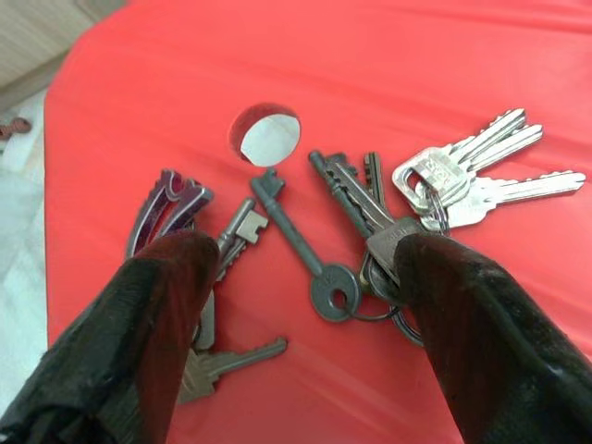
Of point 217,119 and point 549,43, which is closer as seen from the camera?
point 549,43

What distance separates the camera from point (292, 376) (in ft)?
0.387

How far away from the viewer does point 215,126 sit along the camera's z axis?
6.51 inches

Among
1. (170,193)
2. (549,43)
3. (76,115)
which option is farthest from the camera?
(76,115)

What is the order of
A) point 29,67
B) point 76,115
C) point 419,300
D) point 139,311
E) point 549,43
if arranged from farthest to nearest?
point 29,67
point 76,115
point 549,43
point 419,300
point 139,311

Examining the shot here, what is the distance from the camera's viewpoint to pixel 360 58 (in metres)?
0.146

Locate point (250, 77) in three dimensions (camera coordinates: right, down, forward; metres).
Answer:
(-0.020, -0.063, 0.166)

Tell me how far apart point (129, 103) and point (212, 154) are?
0.067m

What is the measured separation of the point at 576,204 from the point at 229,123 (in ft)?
0.421

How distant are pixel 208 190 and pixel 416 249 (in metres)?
0.083

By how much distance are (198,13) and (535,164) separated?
0.172 meters

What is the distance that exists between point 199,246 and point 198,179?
7.5 cm

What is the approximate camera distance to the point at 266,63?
0.165 metres

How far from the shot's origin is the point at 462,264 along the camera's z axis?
0.074 meters

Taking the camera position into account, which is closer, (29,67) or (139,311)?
(139,311)

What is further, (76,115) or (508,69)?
(76,115)

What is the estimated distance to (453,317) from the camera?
0.073 m

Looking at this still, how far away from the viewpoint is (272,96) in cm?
15.8

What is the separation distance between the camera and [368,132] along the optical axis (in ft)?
0.443

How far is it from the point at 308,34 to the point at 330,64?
2.1 centimetres

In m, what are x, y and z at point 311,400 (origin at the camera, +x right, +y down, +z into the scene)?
(0.005, 0.056, 0.114)

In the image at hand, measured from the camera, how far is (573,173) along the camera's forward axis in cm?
10.5

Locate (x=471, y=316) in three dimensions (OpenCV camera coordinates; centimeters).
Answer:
(3.2, 1.8, 6.7)
